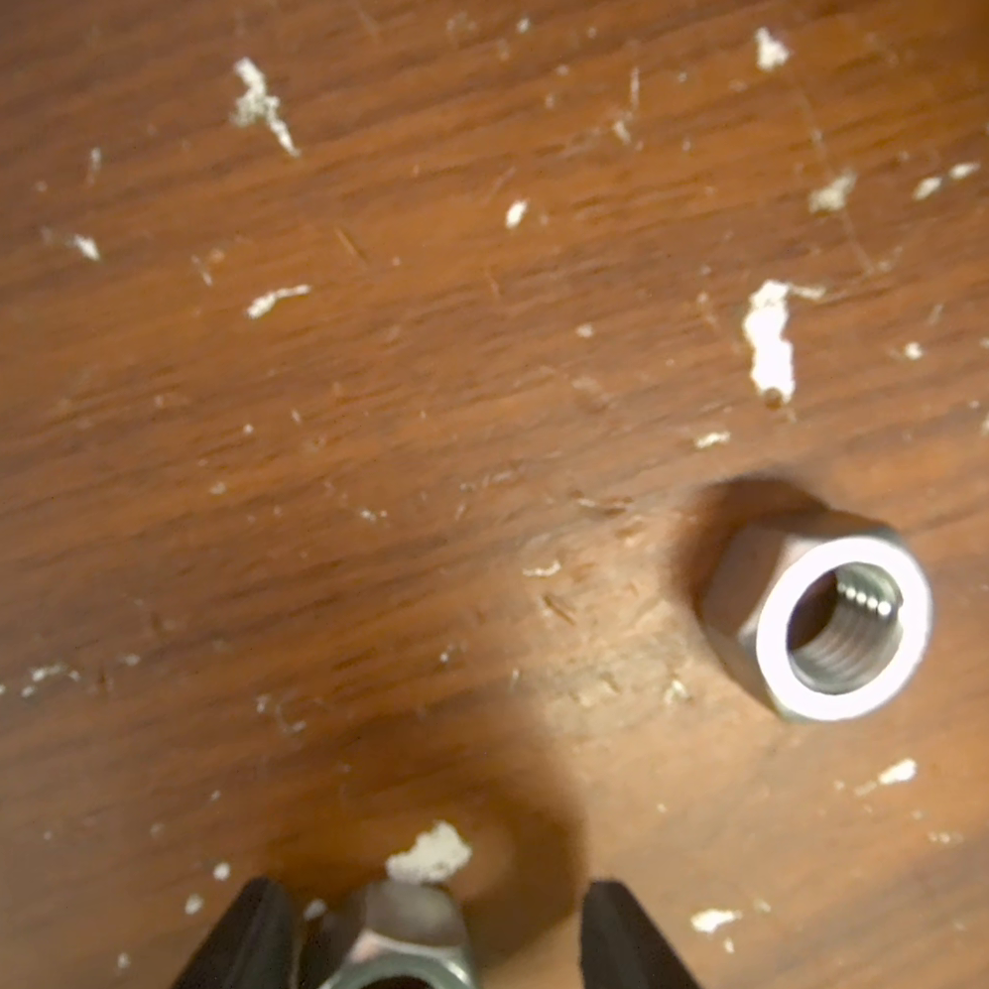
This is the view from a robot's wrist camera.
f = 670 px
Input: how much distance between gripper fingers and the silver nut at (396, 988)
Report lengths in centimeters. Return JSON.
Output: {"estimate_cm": 1.5}
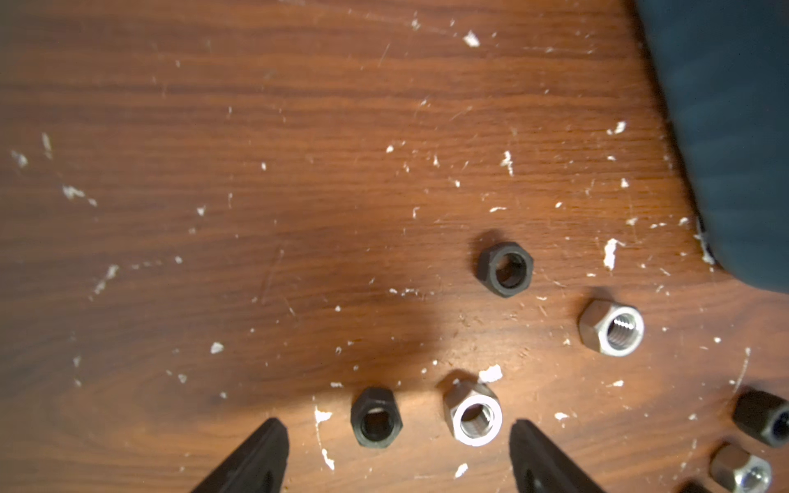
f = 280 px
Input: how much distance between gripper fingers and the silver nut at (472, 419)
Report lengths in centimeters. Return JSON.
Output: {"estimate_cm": 5.3}
